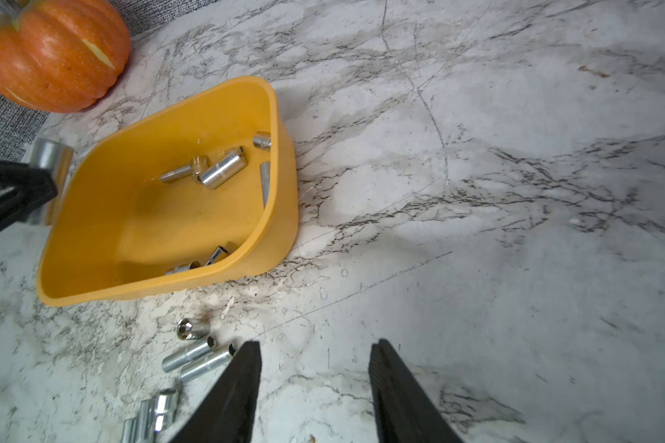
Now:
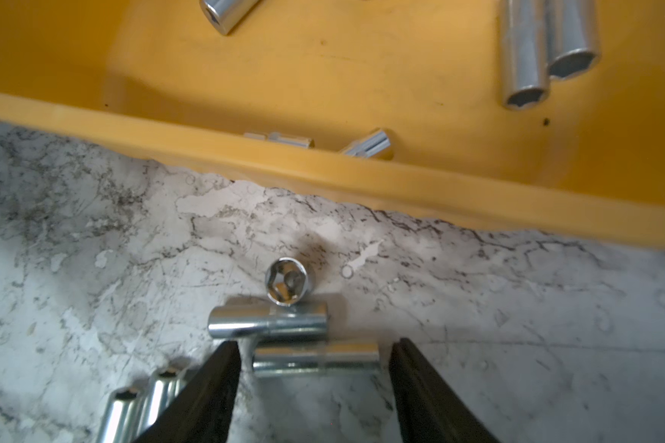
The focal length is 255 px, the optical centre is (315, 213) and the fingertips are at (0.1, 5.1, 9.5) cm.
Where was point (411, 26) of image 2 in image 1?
[233, 193]
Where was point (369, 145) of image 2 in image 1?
[217, 254]
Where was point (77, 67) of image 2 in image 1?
[100, 269]
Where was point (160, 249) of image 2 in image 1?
[144, 341]
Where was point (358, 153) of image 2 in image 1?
[214, 260]
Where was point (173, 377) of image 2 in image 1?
[153, 402]
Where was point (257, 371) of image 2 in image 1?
[183, 379]
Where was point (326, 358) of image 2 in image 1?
[209, 362]
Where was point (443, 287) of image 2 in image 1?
[261, 306]
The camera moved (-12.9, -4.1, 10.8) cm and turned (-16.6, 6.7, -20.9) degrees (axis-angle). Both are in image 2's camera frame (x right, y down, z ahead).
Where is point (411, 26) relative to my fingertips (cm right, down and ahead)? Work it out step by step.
In image 1: (233, 193)
Lens distortion: small
With the camera's turn undone = (233, 193) rotated by (16.6, -6.7, 20.9) degrees = (219, 75)
Disparity in x = 219 - 411 = -192 px
Pixels from centre = 219 - 315 = -96 px
Depth = (focal length * move right - pixels from centre * move ahead) / disparity = (255 * (-12.9) - (-96) * 10.8) / (-192) = (-3289.5 - (-1036.8)) / (-192) = -2252.7 / (-192) = 11.7 cm
Right of the camera ~ 4.4 cm
Down from the camera ~ -8.0 cm
From the fingertips = (right, down, depth) - fingertips = (4.4, -8.0, 11.7) - (0.1, 5.1, 9.5) = (4.3, -13.1, 2.2) cm
If I closed now, would that point be between the fingertips? no
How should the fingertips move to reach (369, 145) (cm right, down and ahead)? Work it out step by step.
In image 1: (217, 254)
Lens distortion: small
With the camera's turn undone = (217, 254) rotated by (16.6, -6.7, 20.9) degrees = (184, 135)
Disparity in x = 184 - 369 = -185 px
Pixels from centre = 184 - 315 = -131 px
Depth = (focal length * move right - pixels from centre * move ahead) / disparity = (255 * (-12.9) - (-131) * 10.8) / (-185) = (-3289.5 - (-1414.8)) / (-185) = -1874.7 / (-185) = 10.1 cm
Right of the camera = (x - centre x) * depth / focal length = (369 - 315) * 10.1 / 255 = 2.1 cm
Down from the camera = (y - centre y) * depth / focal length = (145 - 213) * 10.1 / 255 = -2.7 cm
From the fingertips = (right, down, depth) - fingertips = (2.1, -2.7, 10.1) - (0.1, 5.1, 9.5) = (2.0, -7.8, 0.6) cm
If I closed now, would that point be between the fingertips? no
